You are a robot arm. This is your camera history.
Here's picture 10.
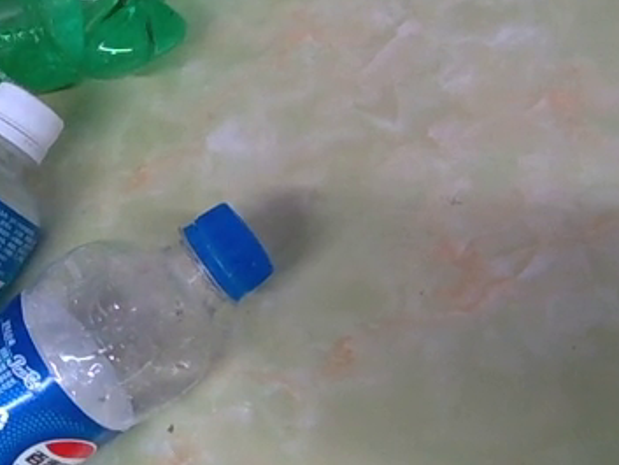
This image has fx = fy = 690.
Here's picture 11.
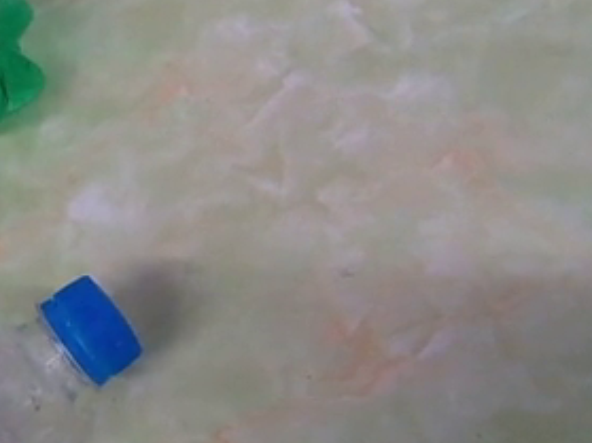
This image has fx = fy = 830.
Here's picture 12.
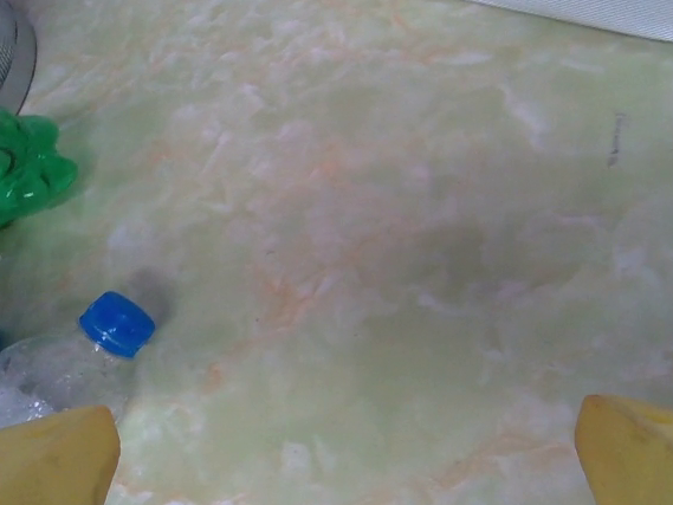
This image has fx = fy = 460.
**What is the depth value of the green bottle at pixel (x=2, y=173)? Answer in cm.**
24.5

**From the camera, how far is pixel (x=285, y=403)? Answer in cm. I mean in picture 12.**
20.6

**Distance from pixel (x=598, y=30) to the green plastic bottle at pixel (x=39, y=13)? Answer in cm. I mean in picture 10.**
21.7

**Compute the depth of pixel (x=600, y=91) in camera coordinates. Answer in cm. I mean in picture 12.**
20.7

